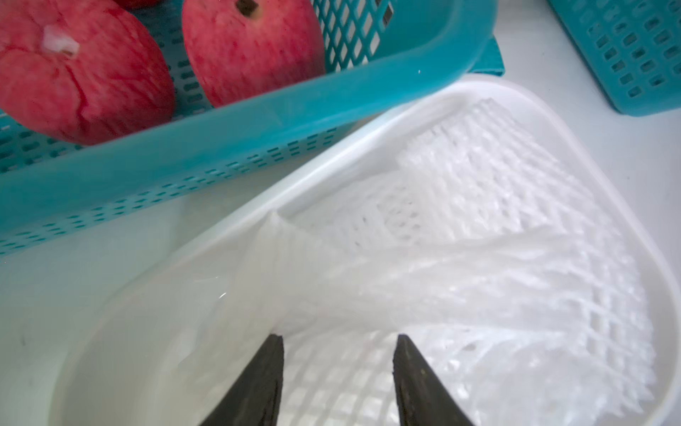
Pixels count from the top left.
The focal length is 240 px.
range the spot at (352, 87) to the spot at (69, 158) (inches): 2.8
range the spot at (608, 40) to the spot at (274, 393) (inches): 11.8
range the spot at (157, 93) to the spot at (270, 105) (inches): 4.3
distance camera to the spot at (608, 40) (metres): 0.176
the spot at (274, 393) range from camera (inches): 3.2
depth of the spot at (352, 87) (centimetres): 6.5
